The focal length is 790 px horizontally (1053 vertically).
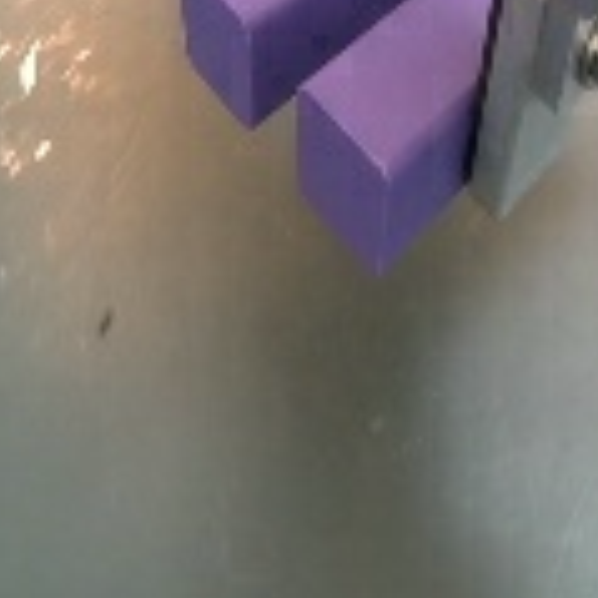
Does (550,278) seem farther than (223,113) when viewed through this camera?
No

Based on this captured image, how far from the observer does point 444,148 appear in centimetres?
12.6

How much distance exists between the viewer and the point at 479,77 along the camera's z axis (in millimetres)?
125

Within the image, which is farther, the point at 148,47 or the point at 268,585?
the point at 148,47

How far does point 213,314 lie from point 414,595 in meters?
0.073

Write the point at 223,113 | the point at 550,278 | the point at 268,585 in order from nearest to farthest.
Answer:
the point at 268,585
the point at 550,278
the point at 223,113

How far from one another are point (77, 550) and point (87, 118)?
95 millimetres

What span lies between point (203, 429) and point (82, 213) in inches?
2.39

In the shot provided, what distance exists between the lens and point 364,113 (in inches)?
4.82

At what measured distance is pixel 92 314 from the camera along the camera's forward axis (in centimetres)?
21.0

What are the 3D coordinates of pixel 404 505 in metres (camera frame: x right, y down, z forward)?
(0.025, 0.036, 0.189)

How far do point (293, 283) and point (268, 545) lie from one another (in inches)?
2.04

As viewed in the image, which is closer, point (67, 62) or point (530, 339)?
point (530, 339)

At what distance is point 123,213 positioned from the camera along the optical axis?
0.725 feet

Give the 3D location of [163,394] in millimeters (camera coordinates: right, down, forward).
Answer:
(-34, 18, 201)

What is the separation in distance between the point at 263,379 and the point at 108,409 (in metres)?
0.039

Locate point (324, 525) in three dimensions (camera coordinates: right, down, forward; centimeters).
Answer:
(0.6, 3.9, 18.8)

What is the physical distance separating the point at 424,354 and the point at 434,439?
0.67 inches

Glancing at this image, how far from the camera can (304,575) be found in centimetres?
18.4

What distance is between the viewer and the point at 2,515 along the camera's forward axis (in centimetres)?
19.2

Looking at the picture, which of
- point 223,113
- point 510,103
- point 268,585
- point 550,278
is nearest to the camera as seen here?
point 510,103

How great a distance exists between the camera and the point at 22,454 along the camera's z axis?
198mm

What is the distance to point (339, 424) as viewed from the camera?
196 mm
